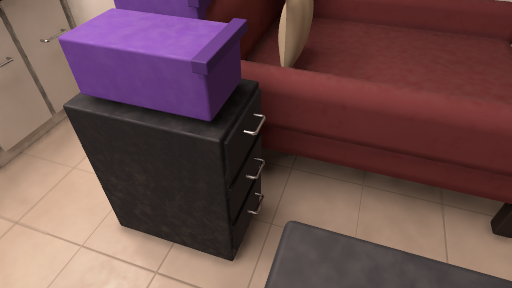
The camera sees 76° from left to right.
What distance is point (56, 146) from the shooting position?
2.06 meters

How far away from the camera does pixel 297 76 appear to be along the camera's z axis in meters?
1.36

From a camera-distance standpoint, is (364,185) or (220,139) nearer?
(220,139)

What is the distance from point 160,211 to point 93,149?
36.6cm

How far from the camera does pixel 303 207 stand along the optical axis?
168.9 cm

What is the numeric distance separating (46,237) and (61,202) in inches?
8.28

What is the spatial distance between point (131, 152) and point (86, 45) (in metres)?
0.38

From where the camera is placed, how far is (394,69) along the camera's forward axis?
1777 mm

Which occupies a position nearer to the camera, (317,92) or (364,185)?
(317,92)

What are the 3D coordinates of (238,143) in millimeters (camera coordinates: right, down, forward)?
(-59, -2, 1113)

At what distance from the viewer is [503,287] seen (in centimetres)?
57.2

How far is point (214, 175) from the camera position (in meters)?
1.10

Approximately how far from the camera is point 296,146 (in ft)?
5.16

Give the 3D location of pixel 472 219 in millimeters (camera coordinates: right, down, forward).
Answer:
(1070, 373, 1626)

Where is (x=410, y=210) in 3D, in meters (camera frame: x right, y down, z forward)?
(0.784, 0.338, 1.669)

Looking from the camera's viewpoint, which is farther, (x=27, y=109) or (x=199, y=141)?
(x=27, y=109)

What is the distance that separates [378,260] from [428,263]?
9.0cm

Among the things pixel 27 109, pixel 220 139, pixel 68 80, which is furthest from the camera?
pixel 68 80

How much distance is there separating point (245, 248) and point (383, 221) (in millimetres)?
692

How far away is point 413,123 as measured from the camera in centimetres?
125.9

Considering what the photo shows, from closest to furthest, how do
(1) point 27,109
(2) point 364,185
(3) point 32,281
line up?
1. (3) point 32,281
2. (2) point 364,185
3. (1) point 27,109

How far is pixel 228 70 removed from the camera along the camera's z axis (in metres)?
1.06

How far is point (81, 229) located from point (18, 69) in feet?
3.32
